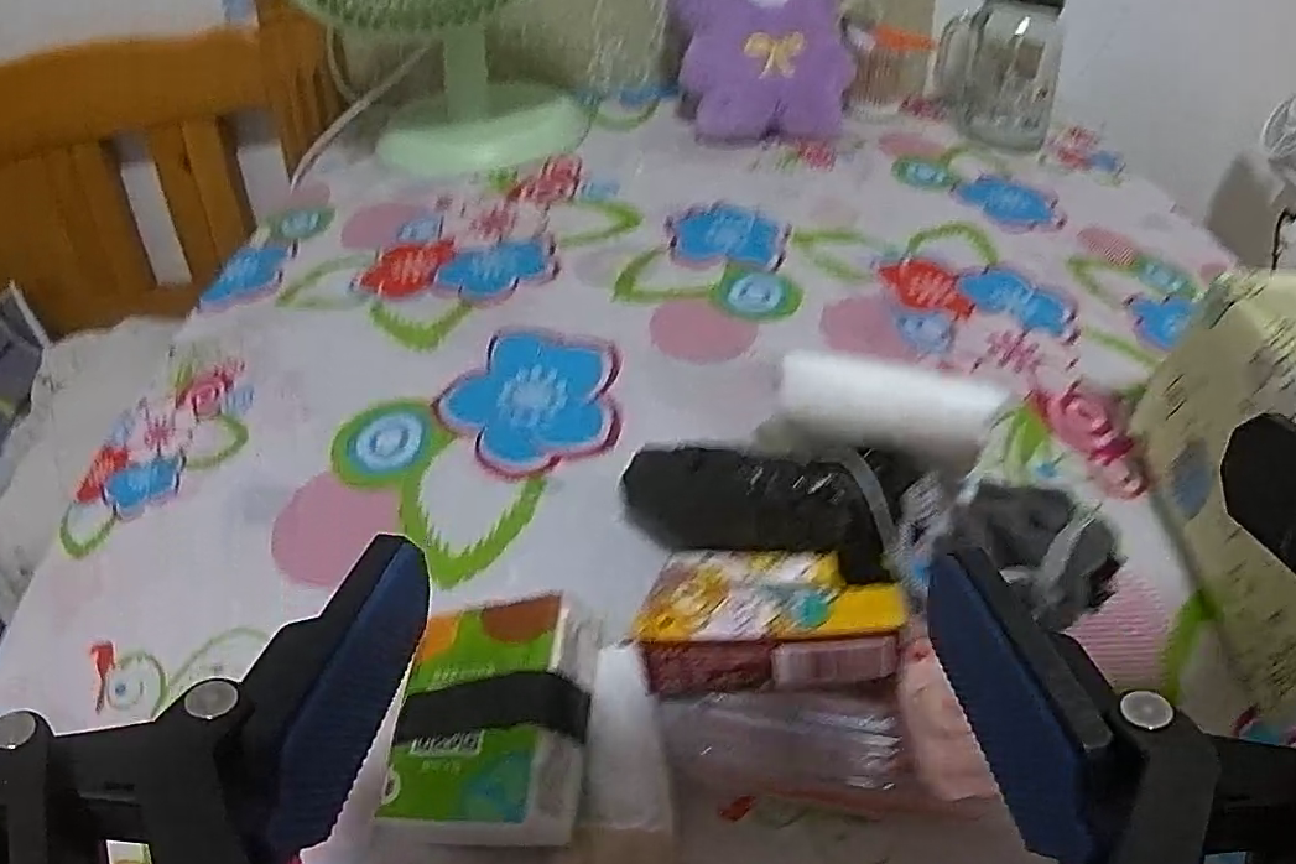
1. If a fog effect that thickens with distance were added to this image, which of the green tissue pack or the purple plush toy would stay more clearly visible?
the green tissue pack
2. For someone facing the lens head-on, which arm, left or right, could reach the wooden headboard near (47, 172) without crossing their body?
right
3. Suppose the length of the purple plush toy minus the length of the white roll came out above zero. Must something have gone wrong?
no
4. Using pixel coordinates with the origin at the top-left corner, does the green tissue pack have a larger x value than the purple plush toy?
no
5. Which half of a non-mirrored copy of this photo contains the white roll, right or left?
right
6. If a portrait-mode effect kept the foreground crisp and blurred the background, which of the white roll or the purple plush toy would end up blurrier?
the purple plush toy
